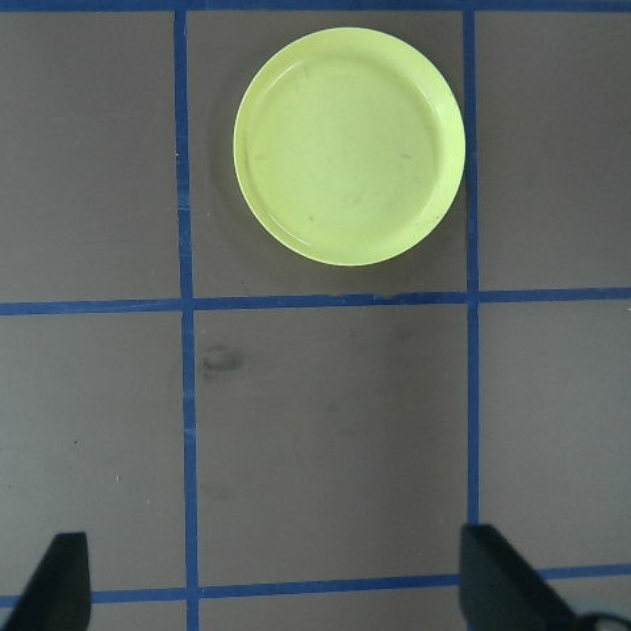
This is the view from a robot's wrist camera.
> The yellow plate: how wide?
Approximately 18.4 centimeters.
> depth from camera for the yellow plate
Approximately 49.3 centimeters.
